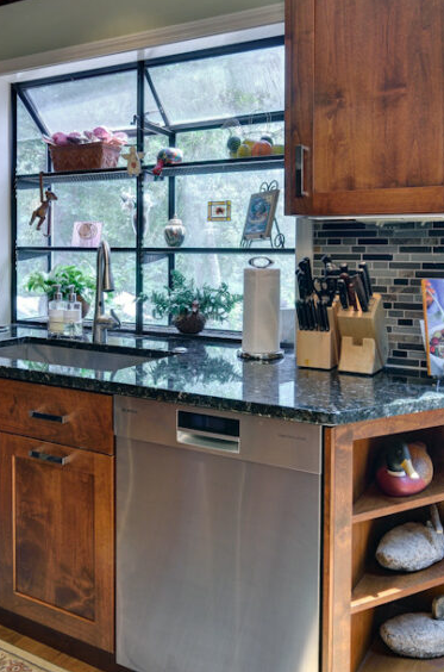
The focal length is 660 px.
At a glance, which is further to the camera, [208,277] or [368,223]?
[208,277]

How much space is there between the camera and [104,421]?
2.02m

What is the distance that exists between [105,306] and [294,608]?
1.56 m

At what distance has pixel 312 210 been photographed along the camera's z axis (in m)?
2.01

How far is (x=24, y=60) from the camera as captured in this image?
2.96 m

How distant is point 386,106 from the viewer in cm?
186

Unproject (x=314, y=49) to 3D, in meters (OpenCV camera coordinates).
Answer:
(0.28, -0.87, 1.94)

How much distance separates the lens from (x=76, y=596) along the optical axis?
2.17 metres

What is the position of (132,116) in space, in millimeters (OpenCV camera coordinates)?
(-413, -1016, 2961)

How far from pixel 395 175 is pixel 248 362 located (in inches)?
31.0

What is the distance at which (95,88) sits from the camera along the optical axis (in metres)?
3.06

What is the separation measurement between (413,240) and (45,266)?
1.89m

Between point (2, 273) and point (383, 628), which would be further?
point (2, 273)

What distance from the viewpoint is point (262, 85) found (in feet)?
8.64

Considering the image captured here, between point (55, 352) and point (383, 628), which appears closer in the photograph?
point (383, 628)

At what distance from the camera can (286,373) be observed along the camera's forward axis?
211 centimetres

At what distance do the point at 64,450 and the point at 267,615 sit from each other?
2.52 feet

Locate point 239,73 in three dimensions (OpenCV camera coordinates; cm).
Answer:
(8, -110, 268)

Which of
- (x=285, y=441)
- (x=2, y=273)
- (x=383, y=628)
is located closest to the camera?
(x=285, y=441)

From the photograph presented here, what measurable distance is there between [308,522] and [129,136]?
1979 millimetres

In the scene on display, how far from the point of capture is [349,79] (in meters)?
1.90

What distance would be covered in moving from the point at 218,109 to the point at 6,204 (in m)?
1.25

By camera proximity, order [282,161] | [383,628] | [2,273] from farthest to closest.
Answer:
1. [2,273]
2. [282,161]
3. [383,628]
